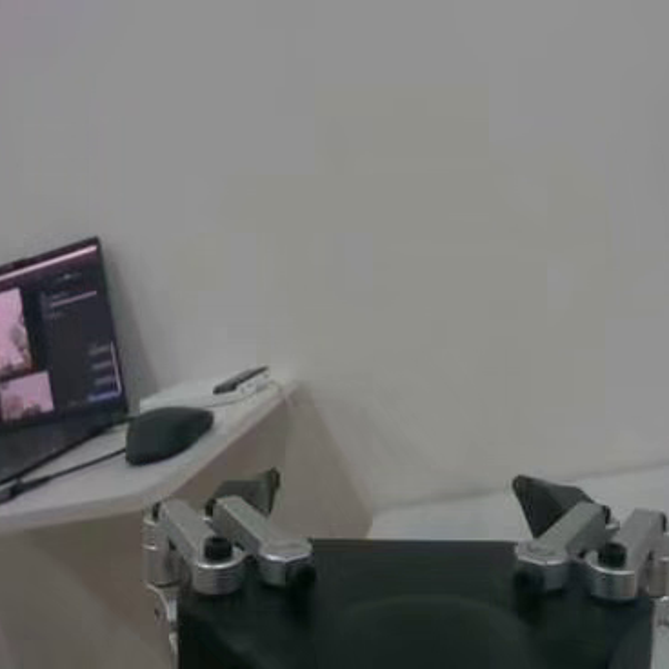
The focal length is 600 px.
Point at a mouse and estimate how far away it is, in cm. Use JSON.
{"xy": [168, 428], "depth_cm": 57.8}
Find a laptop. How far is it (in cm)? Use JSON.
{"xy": [28, 391], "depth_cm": 88.6}
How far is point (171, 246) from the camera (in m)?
0.831
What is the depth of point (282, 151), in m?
0.770
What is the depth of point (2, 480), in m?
0.618
